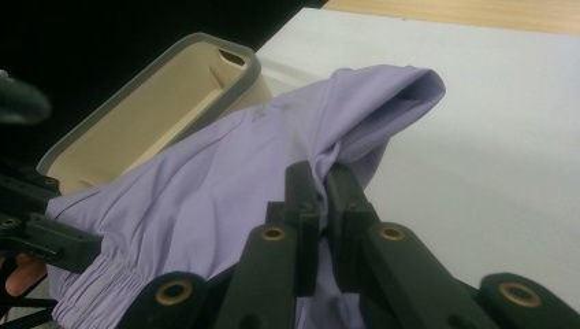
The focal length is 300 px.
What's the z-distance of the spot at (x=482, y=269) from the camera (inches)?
~7.7 inches
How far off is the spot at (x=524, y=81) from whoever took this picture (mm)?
~260 millimeters
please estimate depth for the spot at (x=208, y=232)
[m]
~0.135 meters
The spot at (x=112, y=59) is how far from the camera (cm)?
~61.9 centimeters
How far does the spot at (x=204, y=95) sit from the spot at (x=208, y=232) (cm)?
~36.7 centimeters
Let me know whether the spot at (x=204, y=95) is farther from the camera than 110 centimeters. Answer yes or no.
No
